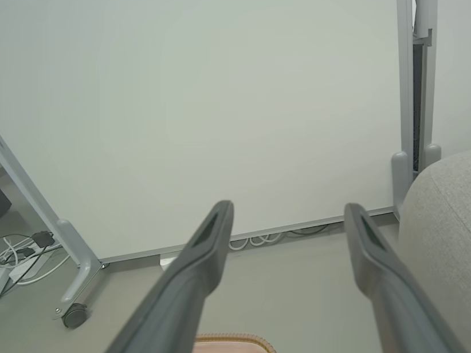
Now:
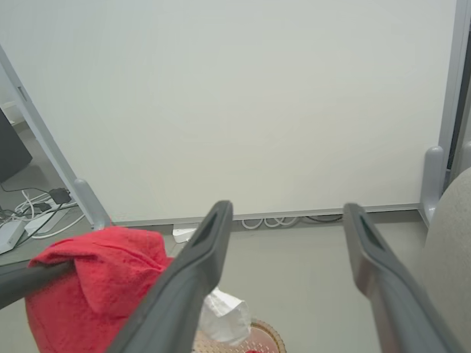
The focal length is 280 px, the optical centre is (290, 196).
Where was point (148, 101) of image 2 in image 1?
[123, 138]
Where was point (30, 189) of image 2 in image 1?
[11, 235]
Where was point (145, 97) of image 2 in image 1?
[121, 134]
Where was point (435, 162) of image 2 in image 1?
[401, 166]
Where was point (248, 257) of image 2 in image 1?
[237, 277]
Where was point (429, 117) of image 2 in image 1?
[389, 126]
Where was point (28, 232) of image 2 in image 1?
[13, 279]
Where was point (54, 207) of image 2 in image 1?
[37, 251]
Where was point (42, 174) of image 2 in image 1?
[23, 219]
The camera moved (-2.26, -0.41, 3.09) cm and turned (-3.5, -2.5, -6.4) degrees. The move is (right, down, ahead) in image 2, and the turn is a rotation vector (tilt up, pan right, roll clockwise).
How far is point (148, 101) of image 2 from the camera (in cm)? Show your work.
In image 1: (123, 138)
Lens distortion: small
Without the rotation = (123, 138) rotated by (3.5, 2.5, 6.4) degrees = (145, 104)
Parallax in x = 145 - 148 = -3 px, too small to triangulate
Depth ≈ 63.7 cm
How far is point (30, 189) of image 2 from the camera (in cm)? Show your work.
In image 1: (11, 235)
Lens distortion: too large to triangulate
Depth ≈ 136.3 cm
